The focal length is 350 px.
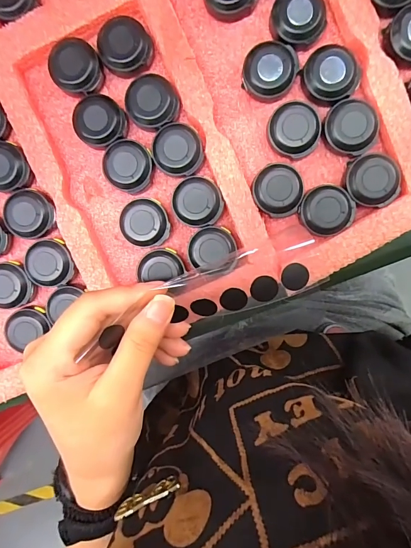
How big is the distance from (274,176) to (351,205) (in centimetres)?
4.7

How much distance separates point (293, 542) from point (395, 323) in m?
0.310

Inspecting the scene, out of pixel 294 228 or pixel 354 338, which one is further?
pixel 354 338

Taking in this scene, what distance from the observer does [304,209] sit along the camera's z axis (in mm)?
204

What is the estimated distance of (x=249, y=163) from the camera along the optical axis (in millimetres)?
212

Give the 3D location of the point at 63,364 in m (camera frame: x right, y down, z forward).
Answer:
(-0.064, 0.041, 0.159)

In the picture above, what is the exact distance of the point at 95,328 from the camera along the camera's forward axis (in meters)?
0.165

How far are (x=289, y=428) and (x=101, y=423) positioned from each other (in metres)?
0.091

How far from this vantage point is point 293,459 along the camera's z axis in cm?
16.1

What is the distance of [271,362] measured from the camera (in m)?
0.271

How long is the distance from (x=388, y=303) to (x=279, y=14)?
322 mm

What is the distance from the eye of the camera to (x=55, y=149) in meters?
0.215

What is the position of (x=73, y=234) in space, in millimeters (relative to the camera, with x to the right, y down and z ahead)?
(-79, -24, 212)

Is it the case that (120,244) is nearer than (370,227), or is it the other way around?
(370,227)

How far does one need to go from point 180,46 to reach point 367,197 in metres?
0.135

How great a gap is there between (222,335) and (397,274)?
916mm

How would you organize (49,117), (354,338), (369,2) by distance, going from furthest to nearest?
(354,338) > (49,117) > (369,2)

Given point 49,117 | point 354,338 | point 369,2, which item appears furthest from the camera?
point 354,338

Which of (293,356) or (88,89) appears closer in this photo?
(88,89)

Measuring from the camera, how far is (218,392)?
0.230 m

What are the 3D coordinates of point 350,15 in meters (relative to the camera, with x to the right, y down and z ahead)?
(0.078, -0.139, 0.190)

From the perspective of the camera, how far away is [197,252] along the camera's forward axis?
208 millimetres

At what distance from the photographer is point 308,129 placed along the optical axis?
0.197 meters
